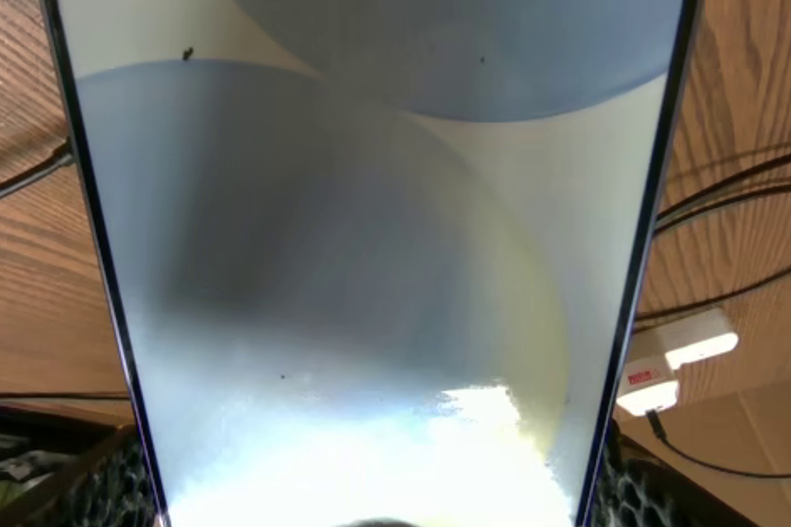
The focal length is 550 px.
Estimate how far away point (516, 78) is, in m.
0.062
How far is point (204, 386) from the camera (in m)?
0.078
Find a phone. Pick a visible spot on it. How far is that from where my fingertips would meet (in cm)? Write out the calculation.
Where the fingertips would meet: pixel (379, 457), depth ≈ 9.5 cm
Phone: pixel (370, 128), depth ≈ 6.4 cm
Forward = object depth − fingertip depth = 6.4 − 9.5 = -3.1 cm
Right of the fingertips ≈ -0.1 cm
Down from the fingertips ≈ -5.0 cm
Total distance = √(forward² + right² + down²) = √((-3.1)² + (-0.1)² + (-5.0)²) = 5.9 cm
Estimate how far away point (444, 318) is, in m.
0.074
